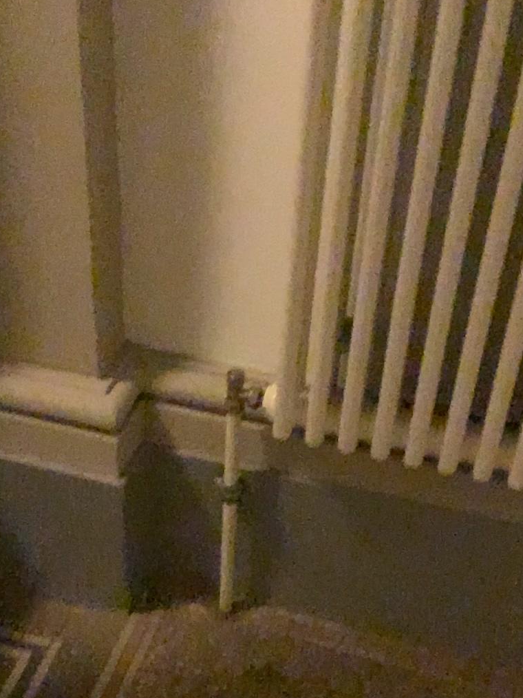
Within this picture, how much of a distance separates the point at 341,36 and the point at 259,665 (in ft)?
3.25

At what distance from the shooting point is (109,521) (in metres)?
1.63

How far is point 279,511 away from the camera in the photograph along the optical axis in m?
1.67

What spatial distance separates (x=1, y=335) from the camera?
1.57 meters

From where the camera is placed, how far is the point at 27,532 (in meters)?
1.70

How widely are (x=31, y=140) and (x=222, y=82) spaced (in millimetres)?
249

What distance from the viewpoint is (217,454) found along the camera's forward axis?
1647 mm

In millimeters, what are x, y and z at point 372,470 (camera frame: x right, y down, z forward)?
(158, 172, 1549)

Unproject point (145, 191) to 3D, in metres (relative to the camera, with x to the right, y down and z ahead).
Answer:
(-0.16, -0.21, 1.50)

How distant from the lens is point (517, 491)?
57.9 inches

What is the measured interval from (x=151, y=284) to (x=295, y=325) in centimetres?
26

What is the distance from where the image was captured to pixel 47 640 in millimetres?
1736

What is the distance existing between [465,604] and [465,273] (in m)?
0.57

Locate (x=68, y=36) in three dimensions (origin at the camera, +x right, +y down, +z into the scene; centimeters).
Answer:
(-23, -37, 134)

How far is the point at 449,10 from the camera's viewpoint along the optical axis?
113 centimetres

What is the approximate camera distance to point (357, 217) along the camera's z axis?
1307 mm
